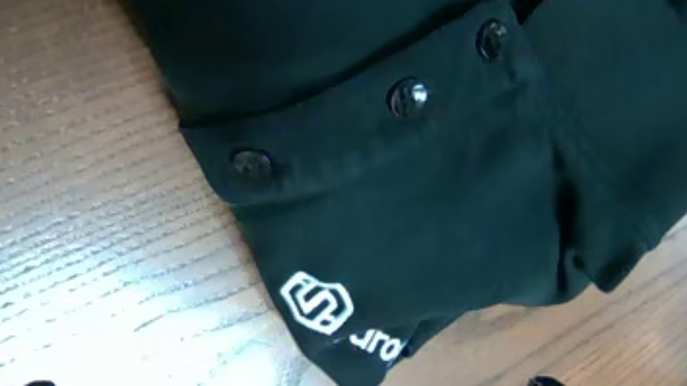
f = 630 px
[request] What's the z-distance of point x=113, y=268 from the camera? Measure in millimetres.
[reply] 204
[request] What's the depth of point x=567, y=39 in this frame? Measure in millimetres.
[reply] 212
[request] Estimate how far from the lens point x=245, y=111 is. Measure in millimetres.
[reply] 189
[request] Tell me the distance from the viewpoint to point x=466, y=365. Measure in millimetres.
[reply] 287
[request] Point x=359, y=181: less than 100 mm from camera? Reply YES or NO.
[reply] NO
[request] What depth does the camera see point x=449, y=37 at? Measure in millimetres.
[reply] 188
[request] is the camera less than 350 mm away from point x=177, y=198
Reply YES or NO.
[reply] YES
